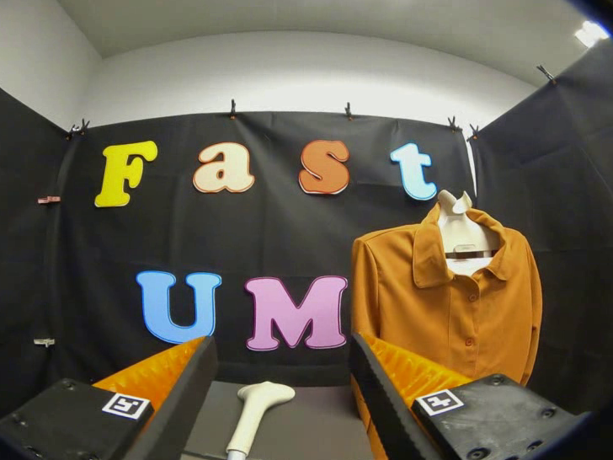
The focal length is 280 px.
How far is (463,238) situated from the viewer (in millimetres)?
419

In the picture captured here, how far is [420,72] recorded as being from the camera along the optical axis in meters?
1.26

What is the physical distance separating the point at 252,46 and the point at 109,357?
1.88 m

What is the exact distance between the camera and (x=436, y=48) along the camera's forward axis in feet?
4.40

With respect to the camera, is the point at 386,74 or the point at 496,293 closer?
the point at 496,293

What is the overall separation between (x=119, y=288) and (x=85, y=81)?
4.914 ft

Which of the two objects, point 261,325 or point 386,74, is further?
point 386,74

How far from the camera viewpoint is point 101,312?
2.571 ft

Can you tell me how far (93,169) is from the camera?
873 mm

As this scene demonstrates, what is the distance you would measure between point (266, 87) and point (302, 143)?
0.45m

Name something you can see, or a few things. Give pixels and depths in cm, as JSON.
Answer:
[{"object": "mannequin torso", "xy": [461, 228], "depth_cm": 42.7}, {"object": "orange button-up shirt", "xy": [445, 300], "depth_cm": 38.5}, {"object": "grey cabinet", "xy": [319, 426], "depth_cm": 35.1}]

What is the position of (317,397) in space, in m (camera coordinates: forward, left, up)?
(0.463, -0.031, -0.389)

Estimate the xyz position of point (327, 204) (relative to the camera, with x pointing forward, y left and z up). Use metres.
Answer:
(0.953, -0.075, 0.102)

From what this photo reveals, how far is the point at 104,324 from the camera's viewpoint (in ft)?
2.55

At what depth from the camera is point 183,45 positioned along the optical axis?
1.18 metres

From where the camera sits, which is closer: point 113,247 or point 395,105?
point 113,247

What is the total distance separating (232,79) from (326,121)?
1.850ft

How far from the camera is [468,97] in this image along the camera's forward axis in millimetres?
1265
